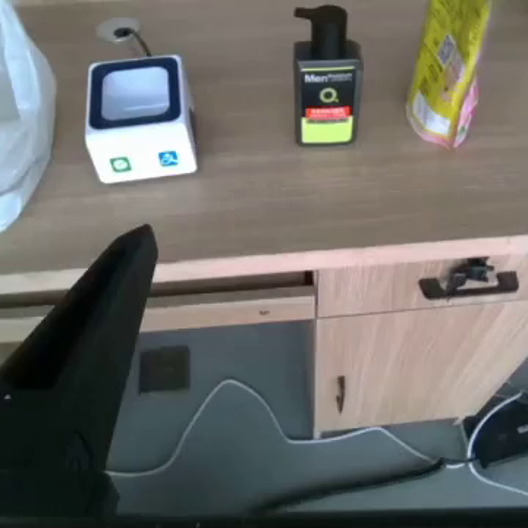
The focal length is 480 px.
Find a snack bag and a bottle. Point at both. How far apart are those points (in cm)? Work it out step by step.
Snack bag: pixel (443, 90), depth ≈ 46.5 cm
Bottle: pixel (329, 66), depth ≈ 43.2 cm
Gap in the image plane ≈ 11.3 cm
Depth gap = 46.5 - 43.2 = 3.3 cm
Total distance = √(gap in the image plane² + depth gap²) = √(11.3² + 3.3²) = 11.8 cm
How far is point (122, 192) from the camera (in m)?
0.473
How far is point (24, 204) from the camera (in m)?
0.451
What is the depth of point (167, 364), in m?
1.233
